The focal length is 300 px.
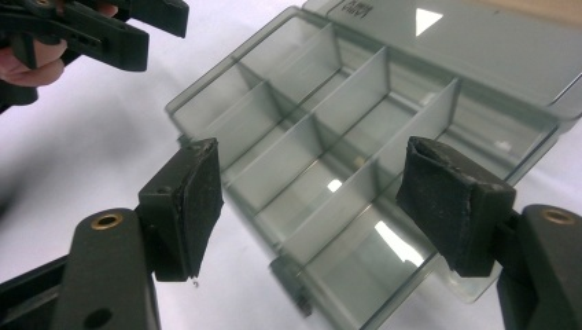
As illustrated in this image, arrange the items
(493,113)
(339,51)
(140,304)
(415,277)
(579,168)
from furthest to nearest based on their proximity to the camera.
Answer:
(339,51) > (493,113) > (579,168) > (415,277) > (140,304)

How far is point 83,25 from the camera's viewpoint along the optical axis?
0.152 metres

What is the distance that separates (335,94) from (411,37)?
10.8cm

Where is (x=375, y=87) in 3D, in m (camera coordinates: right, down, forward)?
(0.056, -0.051, 0.198)

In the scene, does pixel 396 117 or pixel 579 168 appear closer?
pixel 579 168

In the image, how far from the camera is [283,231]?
18.7 centimetres

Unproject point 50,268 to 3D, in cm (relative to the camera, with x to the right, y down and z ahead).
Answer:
(-5.0, 2.2, 6.1)

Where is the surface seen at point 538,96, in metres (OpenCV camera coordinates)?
(0.149, -0.041, 0.178)

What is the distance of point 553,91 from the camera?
0.580 ft

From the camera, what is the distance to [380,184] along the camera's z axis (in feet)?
0.552

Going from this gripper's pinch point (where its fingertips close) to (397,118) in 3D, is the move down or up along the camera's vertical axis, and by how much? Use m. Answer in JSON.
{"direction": "up", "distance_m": 0.037}

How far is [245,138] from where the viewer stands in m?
0.220

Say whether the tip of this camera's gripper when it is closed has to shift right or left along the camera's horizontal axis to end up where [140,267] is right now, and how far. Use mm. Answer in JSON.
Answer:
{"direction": "left", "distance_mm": 36}

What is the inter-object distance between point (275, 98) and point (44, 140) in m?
0.298

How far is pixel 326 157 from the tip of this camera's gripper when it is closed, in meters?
0.092

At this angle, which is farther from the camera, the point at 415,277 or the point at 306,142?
the point at 306,142

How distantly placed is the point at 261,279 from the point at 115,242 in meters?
0.130

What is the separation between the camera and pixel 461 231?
0.068 metres

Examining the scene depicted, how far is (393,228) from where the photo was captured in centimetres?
16.7

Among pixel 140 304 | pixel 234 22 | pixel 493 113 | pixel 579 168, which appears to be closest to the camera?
pixel 140 304

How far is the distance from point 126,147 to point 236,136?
135mm

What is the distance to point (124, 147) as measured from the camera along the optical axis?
0.930ft

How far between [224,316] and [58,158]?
265mm

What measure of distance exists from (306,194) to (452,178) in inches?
5.03

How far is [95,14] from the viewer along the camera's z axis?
151 millimetres

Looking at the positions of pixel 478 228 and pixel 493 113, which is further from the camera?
pixel 493 113

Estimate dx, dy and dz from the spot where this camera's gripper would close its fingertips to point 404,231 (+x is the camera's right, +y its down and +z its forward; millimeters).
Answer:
(54, 30, 52)
